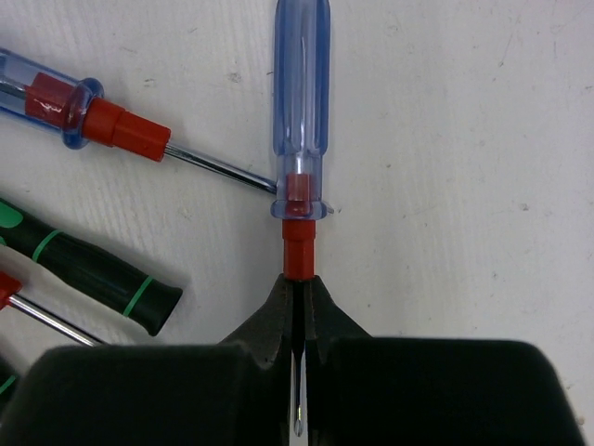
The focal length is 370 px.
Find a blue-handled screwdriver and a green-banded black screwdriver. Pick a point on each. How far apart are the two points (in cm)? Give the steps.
Blue-handled screwdriver: pixel (299, 93), depth ≈ 12.1 cm
Green-banded black screwdriver: pixel (84, 269), depth ≈ 12.4 cm
Offset in the image plane ≈ 9.4 cm
Depth offset = 12.4 − 12.1 = 0.3 cm
Total distance = √(offset in the image plane² + depth offset²) = √(9.4² + 0.3²) = 9.4 cm
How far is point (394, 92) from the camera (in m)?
0.148
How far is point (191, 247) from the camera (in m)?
0.142
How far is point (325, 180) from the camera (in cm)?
14.8
